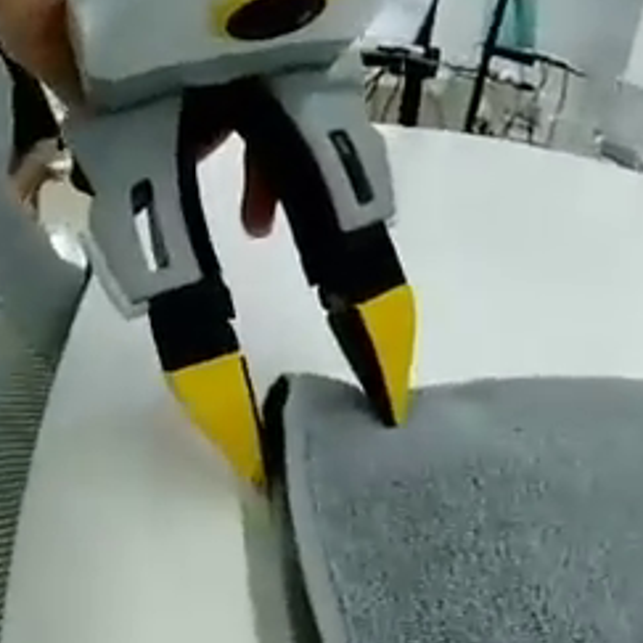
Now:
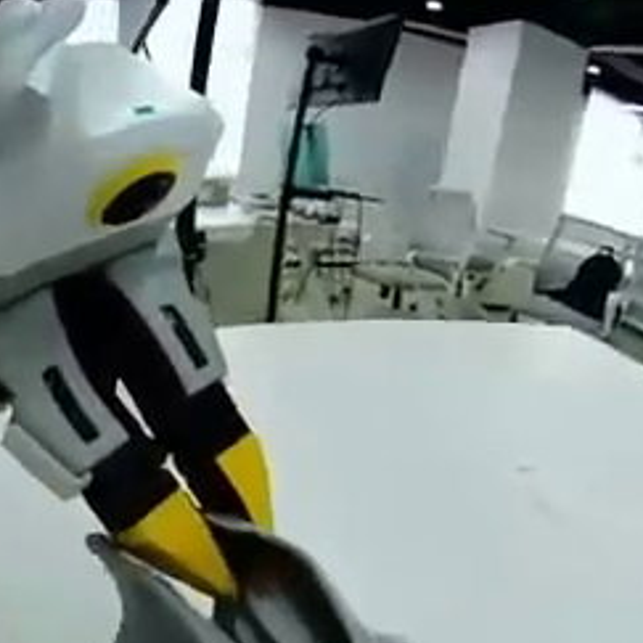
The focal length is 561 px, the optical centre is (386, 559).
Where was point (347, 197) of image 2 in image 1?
[552, 64]
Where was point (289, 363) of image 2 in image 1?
[554, 171]
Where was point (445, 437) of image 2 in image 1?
out of view
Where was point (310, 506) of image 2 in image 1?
[634, 274]
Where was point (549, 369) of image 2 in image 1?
out of view
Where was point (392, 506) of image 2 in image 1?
out of view
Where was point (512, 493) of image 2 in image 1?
out of view
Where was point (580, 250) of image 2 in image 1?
out of view
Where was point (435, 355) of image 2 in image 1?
out of view
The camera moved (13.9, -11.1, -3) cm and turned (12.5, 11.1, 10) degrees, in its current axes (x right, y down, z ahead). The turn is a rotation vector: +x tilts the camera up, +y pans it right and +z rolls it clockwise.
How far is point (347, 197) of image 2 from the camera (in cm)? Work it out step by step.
Same point in image 1: (552, 64)
Lens distortion: too large to triangulate
Depth by eye ≈ 164.5 cm
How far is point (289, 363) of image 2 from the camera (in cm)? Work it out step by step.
Same point in image 1: (554, 171)
Lens distortion: too large to triangulate
Depth by eye ≈ 68.6 cm
